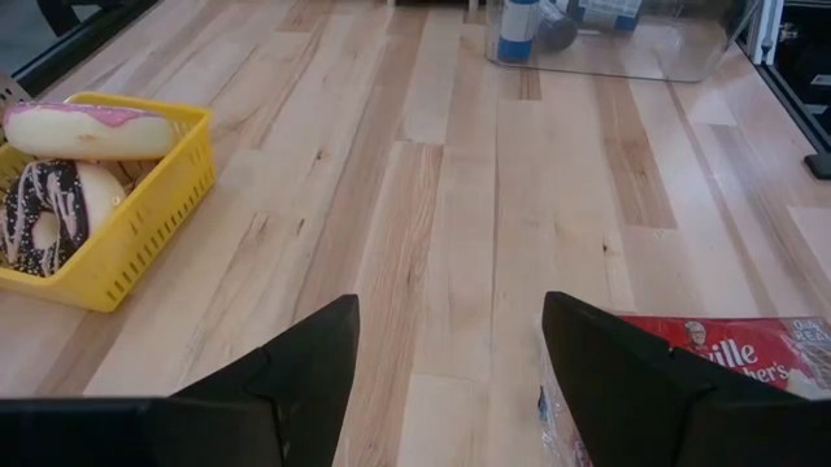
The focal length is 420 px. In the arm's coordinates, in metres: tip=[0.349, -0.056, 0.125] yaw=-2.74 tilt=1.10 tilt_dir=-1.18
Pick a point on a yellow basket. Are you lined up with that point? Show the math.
Yellow basket: pixel (96, 278)
Going straight down, the gripper lands at: (439, 460)
Error right in the image: about -0.192 m
Error up in the image: about 0.084 m
Image right, in the arm's axes = (cos(yaw), sin(yaw)) = (cos(-2.74), sin(-2.74)) = (-0.920, -0.391)
Image up, in the arm's axes = (-sin(yaw), cos(yaw)) = (0.391, -0.920)
Move = error right * image right + error up * image up = -0.192 * (-0.920, -0.391) + 0.084 * (0.391, -0.920) = (0.209, -0.002) m
New position = tip + move = (0.349, -0.056) + (0.209, -0.002) = (0.558, -0.058) m
Length of the move = sqrt(0.209^2 + (-0.002)^2) = 0.209 m
Lined up (within 0.02 m)? 0.209 >= 0.02, so no
